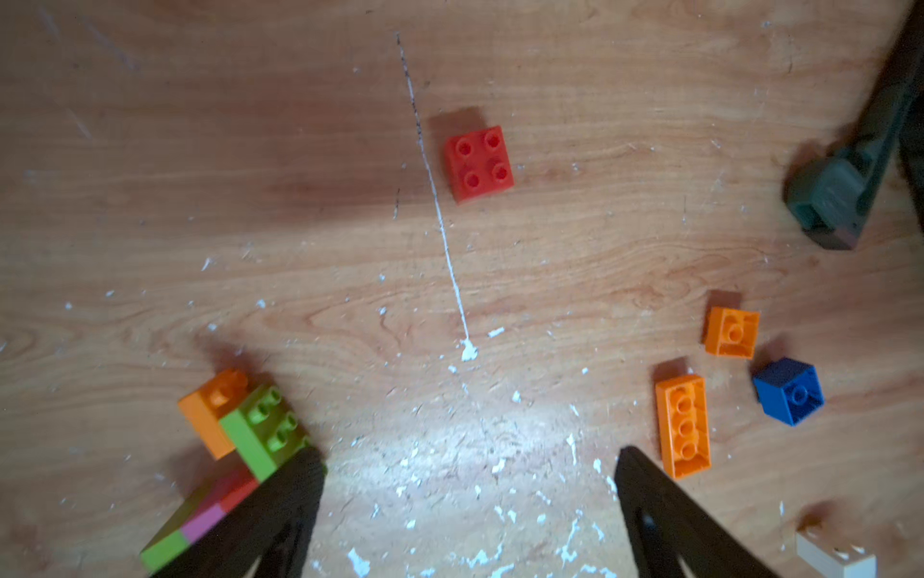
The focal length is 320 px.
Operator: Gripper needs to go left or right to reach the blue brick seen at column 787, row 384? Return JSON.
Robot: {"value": "right"}
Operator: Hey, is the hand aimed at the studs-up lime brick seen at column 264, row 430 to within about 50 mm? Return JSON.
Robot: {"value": false}
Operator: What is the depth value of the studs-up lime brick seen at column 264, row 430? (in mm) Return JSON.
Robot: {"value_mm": 163}
